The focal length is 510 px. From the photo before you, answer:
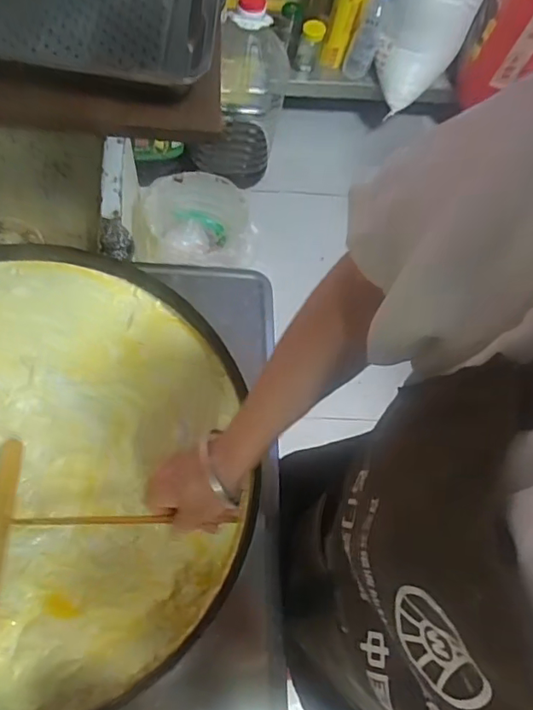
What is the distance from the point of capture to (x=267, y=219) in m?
1.920

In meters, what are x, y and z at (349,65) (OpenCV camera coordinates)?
(0.249, -0.978, 1.968)

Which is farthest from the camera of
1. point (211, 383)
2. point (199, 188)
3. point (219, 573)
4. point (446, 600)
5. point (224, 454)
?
point (199, 188)

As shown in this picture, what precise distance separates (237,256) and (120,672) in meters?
1.123

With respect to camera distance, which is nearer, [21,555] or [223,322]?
[21,555]

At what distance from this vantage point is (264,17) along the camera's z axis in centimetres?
148.6

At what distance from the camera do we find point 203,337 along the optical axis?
0.624m

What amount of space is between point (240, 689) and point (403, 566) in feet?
1.144

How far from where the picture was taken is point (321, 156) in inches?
79.63

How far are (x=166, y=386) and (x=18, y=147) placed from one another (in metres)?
0.448

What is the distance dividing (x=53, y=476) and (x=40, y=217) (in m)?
0.541

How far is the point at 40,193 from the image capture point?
825 millimetres

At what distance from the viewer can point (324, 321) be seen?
39.3 centimetres

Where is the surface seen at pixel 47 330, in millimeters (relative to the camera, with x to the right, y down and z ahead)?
(-272, -27, 597)

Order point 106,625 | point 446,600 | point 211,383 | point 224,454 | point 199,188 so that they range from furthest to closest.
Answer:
1. point 199,188
2. point 211,383
3. point 106,625
4. point 224,454
5. point 446,600

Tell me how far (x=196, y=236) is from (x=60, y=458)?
1120 mm

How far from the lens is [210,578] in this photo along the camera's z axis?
501mm

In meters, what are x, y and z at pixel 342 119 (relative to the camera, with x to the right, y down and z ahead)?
(0.243, -0.845, 2.077)

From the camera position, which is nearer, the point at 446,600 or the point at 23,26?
the point at 446,600

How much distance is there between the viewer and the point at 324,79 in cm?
199.3

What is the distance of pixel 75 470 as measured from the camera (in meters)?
0.519

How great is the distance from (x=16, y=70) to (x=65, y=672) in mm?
643

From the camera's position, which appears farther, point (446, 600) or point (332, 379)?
point (332, 379)
